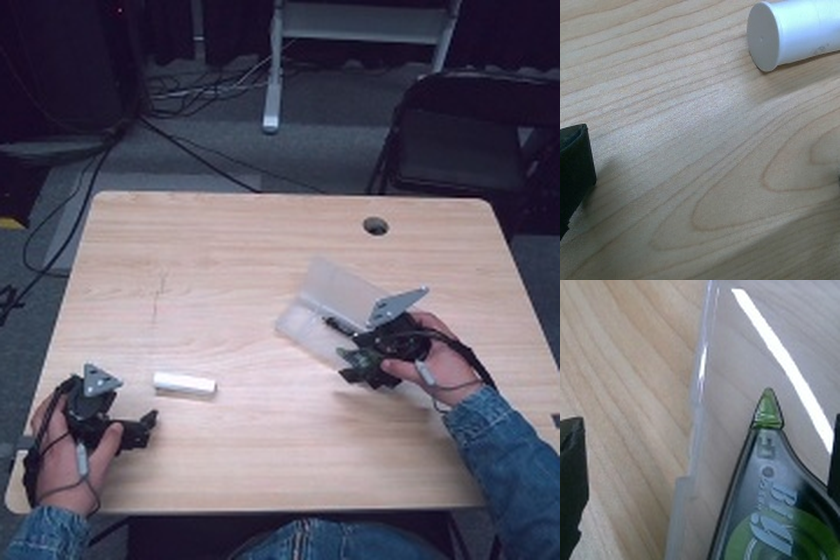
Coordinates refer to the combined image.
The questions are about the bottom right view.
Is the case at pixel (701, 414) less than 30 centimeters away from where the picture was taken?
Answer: Yes.
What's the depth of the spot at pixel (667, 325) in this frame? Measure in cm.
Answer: 14.6 centimeters.
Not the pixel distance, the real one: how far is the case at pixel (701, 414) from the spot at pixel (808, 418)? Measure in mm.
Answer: 35 millimeters.
